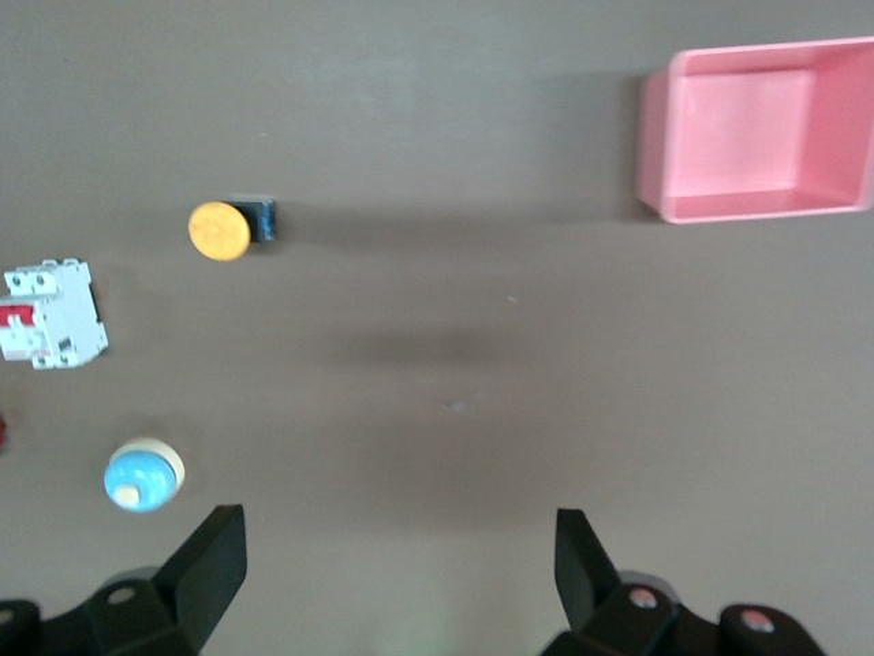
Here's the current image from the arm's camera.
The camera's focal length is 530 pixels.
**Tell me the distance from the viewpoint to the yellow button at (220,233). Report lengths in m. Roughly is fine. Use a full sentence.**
In this image, the depth of the yellow button at (220,233) is roughly 0.35 m.

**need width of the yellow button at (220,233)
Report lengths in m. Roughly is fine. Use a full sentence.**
The physical width of the yellow button at (220,233) comes out to 0.04 m.

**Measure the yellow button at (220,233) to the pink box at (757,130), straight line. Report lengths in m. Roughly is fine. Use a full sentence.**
The actual distance between the yellow button at (220,233) and the pink box at (757,130) is close to 0.42 m.

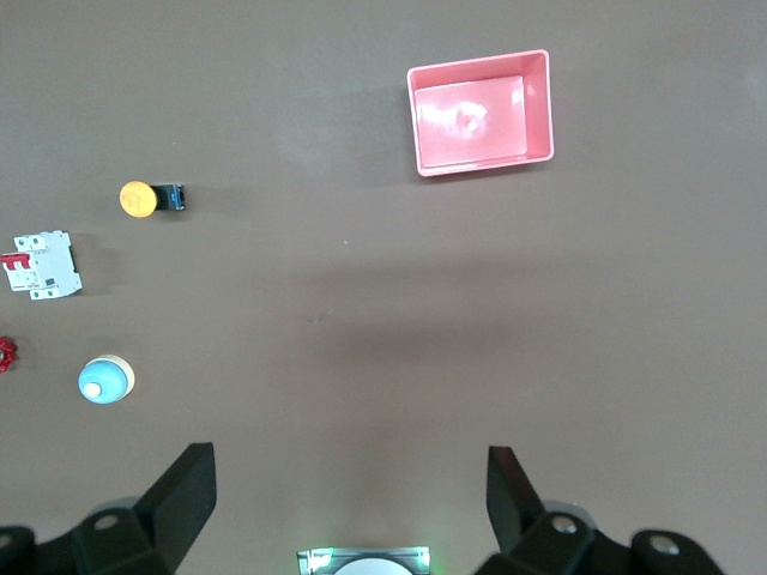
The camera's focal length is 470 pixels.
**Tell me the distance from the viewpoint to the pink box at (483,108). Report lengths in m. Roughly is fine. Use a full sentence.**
In this image, the depth of the pink box at (483,108) is roughly 0.54 m.

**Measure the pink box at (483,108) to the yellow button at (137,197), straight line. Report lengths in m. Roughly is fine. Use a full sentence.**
The actual distance between the pink box at (483,108) and the yellow button at (137,197) is close to 0.40 m.

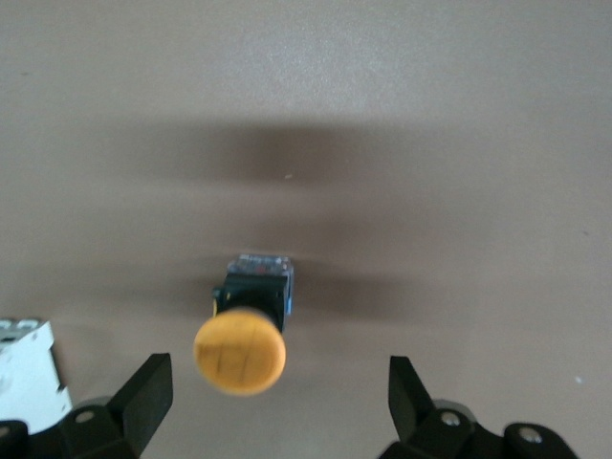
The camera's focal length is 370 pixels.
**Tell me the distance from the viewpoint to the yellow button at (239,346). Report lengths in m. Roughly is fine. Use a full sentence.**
In this image, the depth of the yellow button at (239,346) is roughly 0.15 m.

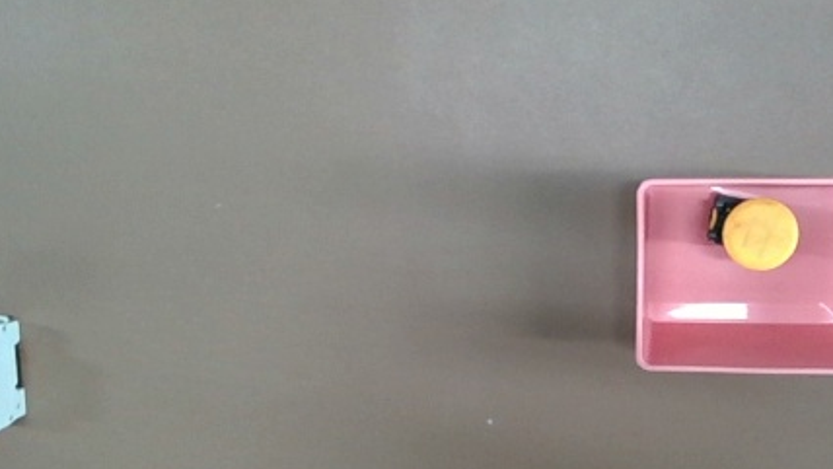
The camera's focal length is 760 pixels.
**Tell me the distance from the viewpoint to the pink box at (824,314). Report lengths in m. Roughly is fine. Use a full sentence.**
In this image, the depth of the pink box at (824,314) is roughly 0.48 m.

